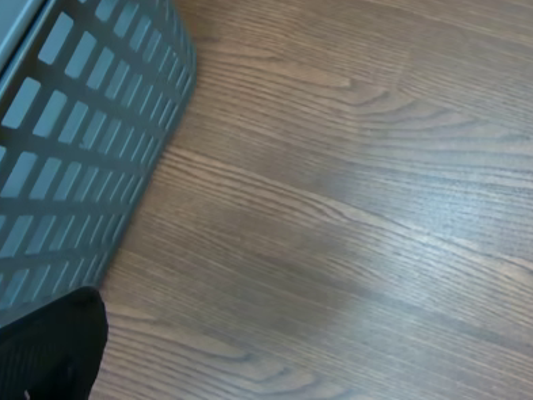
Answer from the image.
Operator: Find the left/right offset of the grey basket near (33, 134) relative to the tips of the gripper. Answer in a sentence.
Robot: Measured left/right from the fingertips, the grey basket sits 6.1 inches left.
Operator: How far does the TCP still need to travel forward to reach the level of the grey basket? Answer in a sentence.
Robot: Moving straight along its axis, the tool tip reaches the level of the grey basket after 5.5 inches.
